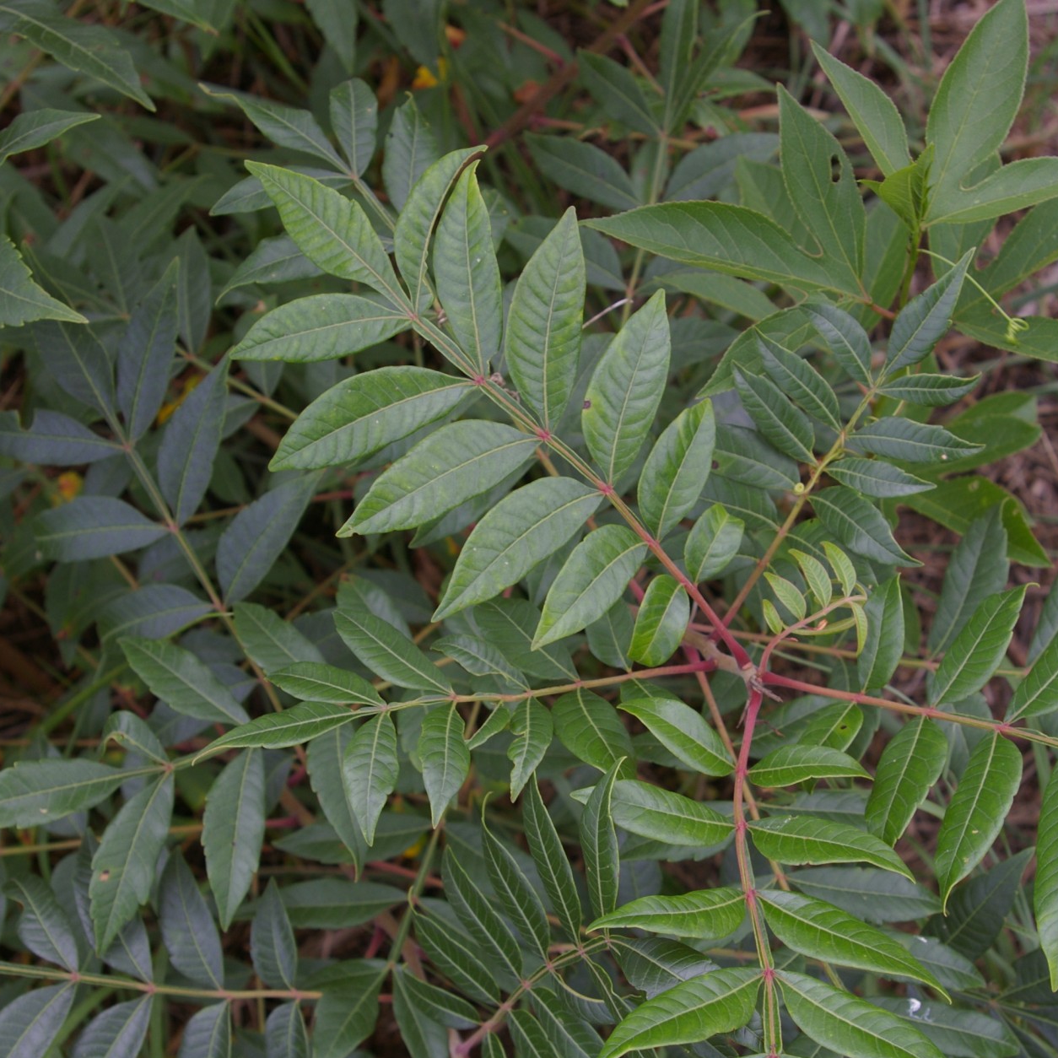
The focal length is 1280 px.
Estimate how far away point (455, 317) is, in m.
0.360
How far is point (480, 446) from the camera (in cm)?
35.0
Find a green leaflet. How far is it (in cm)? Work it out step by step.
Location: (720, 242)
Edges: (590, 223), (833, 277)
Span in the image = √((833 - 590)² + (277 - 223)²) = 249 px
Physical span ≈ 7.7 cm
Distance from the camera = focal length × physical span / span in the image = 1280 × 7.7 / 249 = 39.6 cm
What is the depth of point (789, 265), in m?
0.407
